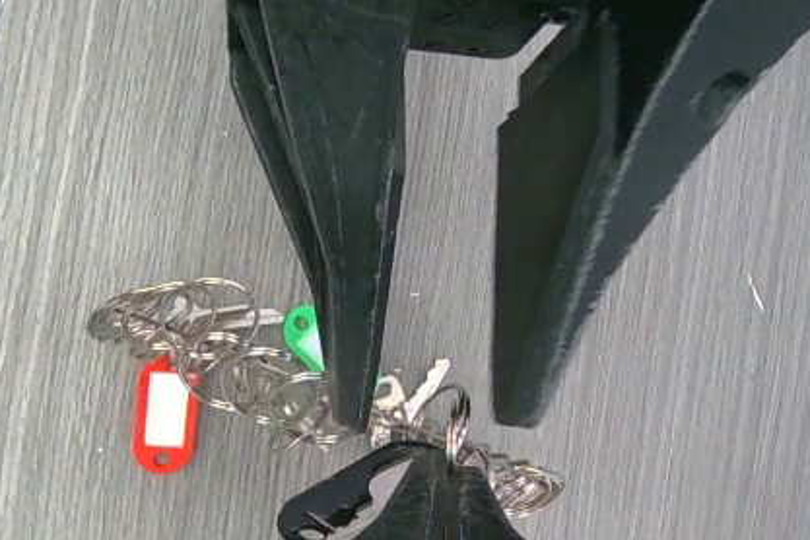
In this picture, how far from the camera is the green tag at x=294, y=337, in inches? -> 12.4
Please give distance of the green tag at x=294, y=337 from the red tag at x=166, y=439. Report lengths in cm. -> 6.5
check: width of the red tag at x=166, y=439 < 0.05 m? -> Yes.
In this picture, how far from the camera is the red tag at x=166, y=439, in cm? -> 29.5
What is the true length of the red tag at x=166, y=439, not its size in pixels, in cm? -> 4.2
